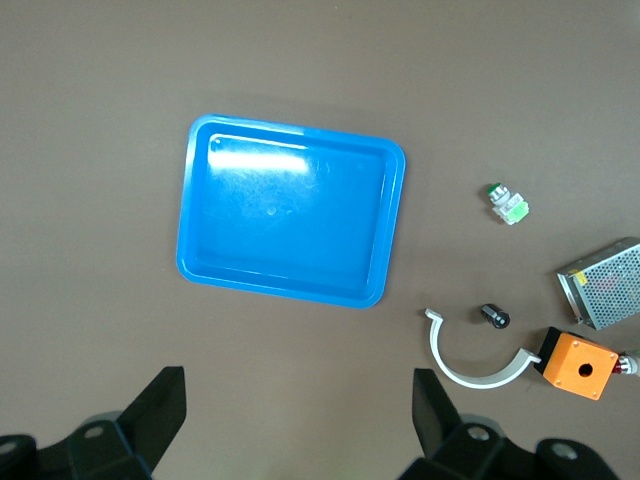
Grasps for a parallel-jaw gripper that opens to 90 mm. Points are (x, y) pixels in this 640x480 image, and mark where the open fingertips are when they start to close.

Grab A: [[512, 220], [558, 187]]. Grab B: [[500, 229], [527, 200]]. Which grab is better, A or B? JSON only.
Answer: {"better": "B", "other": "finger_hits_object"}

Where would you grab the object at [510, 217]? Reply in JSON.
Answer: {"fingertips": [[487, 214], [518, 190]]}

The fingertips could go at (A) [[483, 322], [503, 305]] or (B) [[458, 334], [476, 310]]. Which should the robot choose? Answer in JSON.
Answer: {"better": "A", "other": "misses"}

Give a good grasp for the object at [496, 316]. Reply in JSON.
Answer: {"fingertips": [[483, 325], [503, 302]]}

